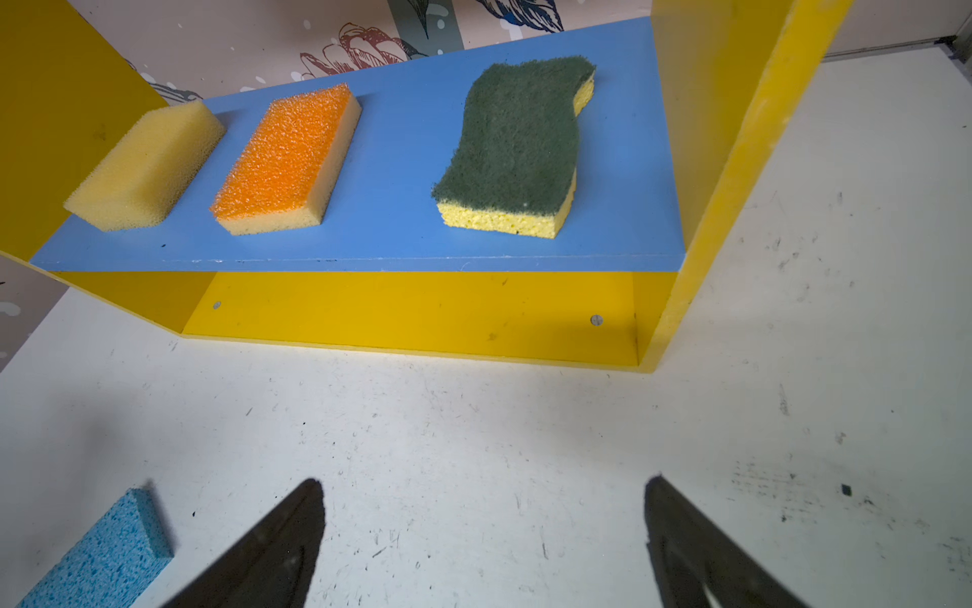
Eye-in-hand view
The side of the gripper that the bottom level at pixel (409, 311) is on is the left.
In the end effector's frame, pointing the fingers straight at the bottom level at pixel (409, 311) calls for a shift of 7.5 centimetres to the left and 7.1 centimetres down.
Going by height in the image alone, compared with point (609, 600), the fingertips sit higher.
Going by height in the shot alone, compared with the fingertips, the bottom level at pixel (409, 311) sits higher.
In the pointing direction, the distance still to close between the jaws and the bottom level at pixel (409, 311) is 23.4 centimetres.
